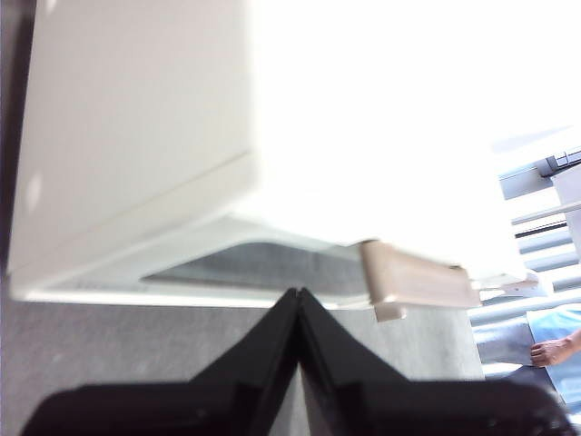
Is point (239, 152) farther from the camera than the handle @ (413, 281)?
nope
